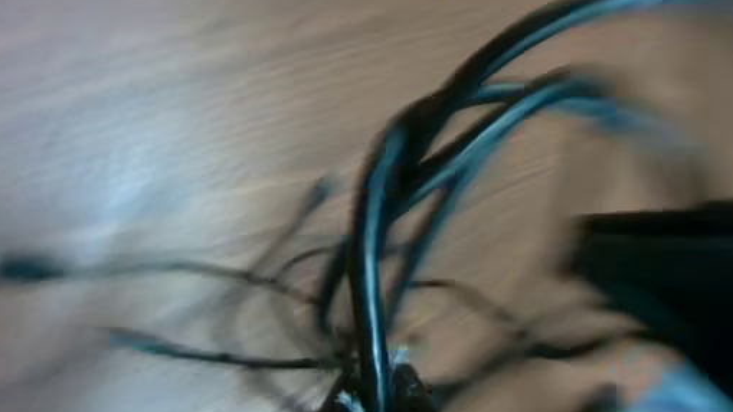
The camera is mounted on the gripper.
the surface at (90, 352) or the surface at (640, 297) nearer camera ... The surface at (640, 297)
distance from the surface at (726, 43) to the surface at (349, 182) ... 0.710 metres
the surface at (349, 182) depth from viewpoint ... 0.399 metres
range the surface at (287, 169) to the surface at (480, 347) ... 0.265 metres
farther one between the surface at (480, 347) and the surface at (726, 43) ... The surface at (726, 43)
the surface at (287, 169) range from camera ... 0.371 metres
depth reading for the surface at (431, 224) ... 0.444 metres
